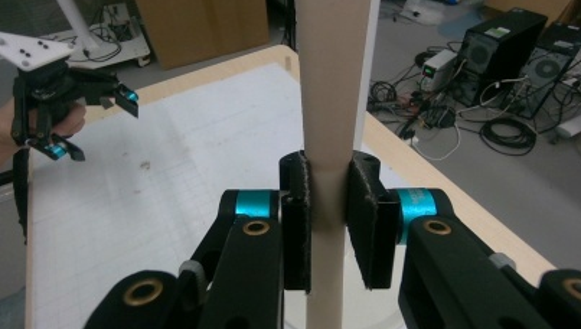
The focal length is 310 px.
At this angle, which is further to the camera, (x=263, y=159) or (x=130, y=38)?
(x=130, y=38)

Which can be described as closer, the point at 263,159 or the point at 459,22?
the point at 263,159

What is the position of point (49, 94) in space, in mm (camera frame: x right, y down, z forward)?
(-298, -87, 388)

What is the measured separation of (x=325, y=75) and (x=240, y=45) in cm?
223.8

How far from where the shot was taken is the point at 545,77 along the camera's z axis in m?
1.34

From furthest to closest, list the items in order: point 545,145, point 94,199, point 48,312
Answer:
point 545,145 > point 94,199 > point 48,312

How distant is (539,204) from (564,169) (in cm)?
25.3

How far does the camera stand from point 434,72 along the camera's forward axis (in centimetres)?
159.8

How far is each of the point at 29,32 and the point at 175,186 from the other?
2.51 metres

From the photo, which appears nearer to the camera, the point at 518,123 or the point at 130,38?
the point at 518,123

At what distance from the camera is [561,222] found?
1.16 meters

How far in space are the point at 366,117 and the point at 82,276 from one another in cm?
51.2

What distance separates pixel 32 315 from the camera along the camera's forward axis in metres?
0.37

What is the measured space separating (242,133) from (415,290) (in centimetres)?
51.7

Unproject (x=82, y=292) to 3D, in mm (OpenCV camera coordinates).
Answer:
(-254, 156, 383)

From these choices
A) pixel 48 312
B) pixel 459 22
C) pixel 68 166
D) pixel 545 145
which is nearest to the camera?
pixel 48 312

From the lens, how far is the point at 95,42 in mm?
2063

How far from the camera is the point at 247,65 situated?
0.75m

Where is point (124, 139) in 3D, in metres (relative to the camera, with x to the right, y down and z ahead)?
(-0.302, -0.046, 0.573)

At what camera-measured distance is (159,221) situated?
1.465ft

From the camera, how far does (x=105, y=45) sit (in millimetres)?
2081

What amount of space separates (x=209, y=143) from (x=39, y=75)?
0.811 feet

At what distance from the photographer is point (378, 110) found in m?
1.66
